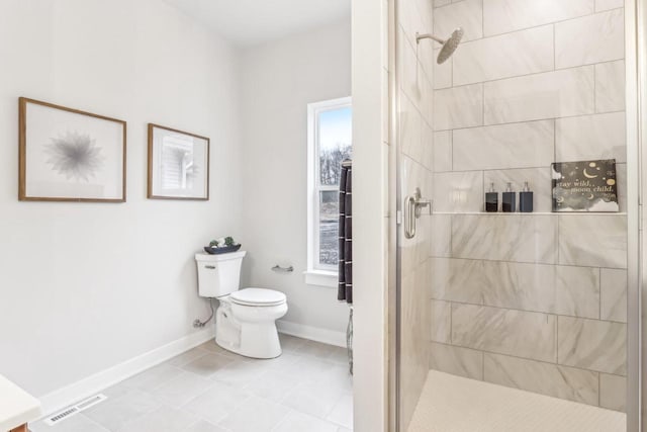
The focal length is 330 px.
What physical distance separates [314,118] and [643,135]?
7.40 ft

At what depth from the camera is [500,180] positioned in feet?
5.65

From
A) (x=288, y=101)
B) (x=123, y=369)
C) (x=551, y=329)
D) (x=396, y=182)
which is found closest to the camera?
(x=396, y=182)

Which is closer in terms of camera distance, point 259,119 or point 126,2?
point 126,2

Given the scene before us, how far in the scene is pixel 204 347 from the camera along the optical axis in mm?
2699

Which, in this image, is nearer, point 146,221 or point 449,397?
point 449,397

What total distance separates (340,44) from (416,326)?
2.26 m

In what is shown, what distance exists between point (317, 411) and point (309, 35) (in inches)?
111

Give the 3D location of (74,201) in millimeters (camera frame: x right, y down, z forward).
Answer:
(-1479, -84, 1965)

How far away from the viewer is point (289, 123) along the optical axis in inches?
117

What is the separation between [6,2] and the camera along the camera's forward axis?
171 centimetres

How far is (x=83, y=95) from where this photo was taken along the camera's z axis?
2.02 metres

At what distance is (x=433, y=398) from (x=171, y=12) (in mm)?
3151

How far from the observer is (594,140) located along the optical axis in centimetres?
141

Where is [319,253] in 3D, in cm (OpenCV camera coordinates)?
(-3, 33, 295)

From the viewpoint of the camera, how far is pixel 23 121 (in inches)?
68.9

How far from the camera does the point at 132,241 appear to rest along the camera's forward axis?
231cm

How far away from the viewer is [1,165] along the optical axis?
5.57ft

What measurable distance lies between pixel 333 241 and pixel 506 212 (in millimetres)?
1488

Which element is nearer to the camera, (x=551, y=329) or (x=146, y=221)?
(x=551, y=329)

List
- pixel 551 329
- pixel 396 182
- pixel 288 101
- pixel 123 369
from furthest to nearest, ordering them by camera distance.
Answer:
pixel 288 101 → pixel 123 369 → pixel 551 329 → pixel 396 182

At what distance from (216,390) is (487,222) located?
1.88m

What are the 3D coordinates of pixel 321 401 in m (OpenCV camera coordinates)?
(-0.01, 1.09, 1.95)
